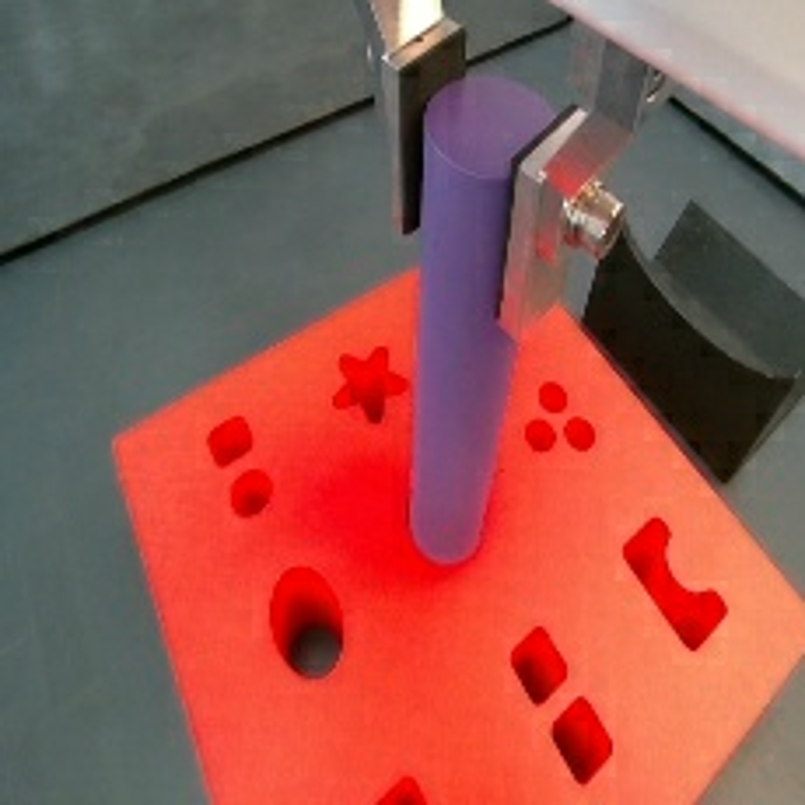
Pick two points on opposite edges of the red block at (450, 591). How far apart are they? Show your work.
Real size ≈ 23.1 cm
Opposite edges: (193, 735), (686, 461)
Size in the image = √((686 − 193)² + (735 − 461)²) = 564 px
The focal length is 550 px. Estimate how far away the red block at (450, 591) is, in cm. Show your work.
Distance = focal length × real size / size in the image = 550 × 23.1 / 564 = 22.5 cm
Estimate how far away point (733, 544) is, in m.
0.247
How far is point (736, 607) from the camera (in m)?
0.233
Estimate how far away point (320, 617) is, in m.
0.258
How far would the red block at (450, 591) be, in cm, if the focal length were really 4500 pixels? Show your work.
Distance = focal length × real size / size in the image = 4500 × 23.1 / 564 = 184.3 cm
